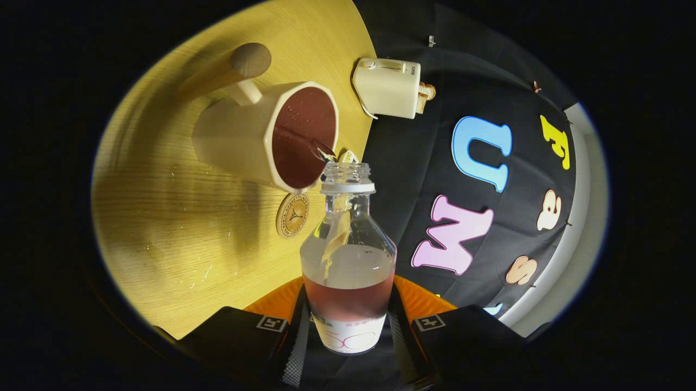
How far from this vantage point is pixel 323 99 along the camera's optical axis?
93 mm

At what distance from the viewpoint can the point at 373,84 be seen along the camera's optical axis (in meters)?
0.32

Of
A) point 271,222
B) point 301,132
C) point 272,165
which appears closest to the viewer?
point 272,165

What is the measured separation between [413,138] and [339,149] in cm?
36.0

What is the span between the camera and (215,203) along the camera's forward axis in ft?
0.44

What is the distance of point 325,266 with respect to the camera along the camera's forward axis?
0.289 feet

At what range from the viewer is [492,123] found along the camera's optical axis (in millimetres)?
512

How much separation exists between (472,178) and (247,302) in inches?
30.43

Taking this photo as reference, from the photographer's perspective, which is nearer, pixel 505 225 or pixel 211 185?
pixel 211 185

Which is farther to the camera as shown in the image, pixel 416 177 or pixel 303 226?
pixel 416 177

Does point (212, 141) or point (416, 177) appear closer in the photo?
point (212, 141)

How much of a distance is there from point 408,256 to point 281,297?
25.75 inches

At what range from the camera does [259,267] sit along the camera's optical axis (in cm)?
20.5

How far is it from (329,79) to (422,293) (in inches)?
15.21

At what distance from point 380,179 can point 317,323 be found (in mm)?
601

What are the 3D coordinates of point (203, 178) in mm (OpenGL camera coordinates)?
(-134, 25, -115)

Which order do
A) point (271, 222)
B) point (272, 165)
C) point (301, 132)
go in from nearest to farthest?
1. point (272, 165)
2. point (301, 132)
3. point (271, 222)

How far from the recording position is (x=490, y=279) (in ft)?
1.93

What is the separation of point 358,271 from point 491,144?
785 millimetres

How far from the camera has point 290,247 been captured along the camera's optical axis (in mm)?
273

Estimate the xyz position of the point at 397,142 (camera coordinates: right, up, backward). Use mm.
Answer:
(168, 261, -625)

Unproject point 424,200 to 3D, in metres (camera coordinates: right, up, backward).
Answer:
(0.263, 0.011, -0.625)

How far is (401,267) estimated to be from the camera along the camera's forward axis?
0.68m
